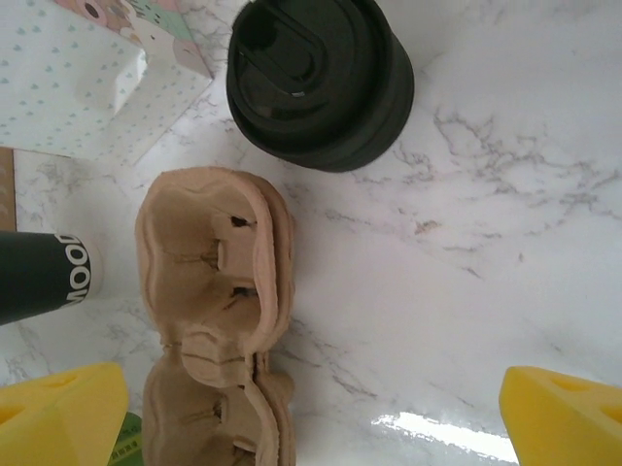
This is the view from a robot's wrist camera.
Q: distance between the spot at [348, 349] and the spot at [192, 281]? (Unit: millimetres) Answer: 110 mm
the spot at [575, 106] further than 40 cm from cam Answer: no
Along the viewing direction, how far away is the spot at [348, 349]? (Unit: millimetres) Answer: 237 mm
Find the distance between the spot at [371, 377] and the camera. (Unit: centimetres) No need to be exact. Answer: 23 cm
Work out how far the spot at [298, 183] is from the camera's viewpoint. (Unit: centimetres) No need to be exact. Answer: 25 cm
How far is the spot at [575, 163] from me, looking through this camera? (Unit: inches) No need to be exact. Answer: 7 in
